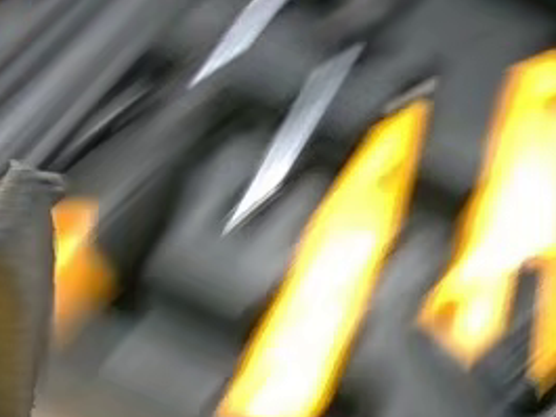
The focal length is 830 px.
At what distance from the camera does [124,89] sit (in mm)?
233

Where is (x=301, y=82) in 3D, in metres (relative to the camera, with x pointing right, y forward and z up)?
(0.007, 0.255, 0.038)

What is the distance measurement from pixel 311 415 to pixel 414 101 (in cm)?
12.2

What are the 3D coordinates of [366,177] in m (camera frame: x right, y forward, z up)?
(0.025, 0.238, 0.009)

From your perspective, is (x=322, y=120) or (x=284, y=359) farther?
(x=322, y=120)

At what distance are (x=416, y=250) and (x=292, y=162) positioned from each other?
0.140ft

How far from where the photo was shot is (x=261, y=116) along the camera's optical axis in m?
0.239

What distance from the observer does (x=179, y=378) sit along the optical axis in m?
0.184

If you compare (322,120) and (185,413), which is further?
(322,120)

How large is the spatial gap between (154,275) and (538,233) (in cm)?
11.5

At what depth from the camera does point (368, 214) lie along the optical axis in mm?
229

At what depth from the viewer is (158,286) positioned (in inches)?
7.64

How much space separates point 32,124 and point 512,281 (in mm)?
135

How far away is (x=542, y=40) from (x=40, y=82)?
0.187m

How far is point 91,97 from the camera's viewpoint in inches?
8.82

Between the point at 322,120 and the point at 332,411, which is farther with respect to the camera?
the point at 322,120

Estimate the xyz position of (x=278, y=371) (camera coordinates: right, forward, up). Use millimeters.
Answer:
(0, 189, -38)

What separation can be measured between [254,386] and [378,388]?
0.030 metres

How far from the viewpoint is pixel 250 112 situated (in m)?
0.238

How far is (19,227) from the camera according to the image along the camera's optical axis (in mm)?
83

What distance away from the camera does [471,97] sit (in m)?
0.277
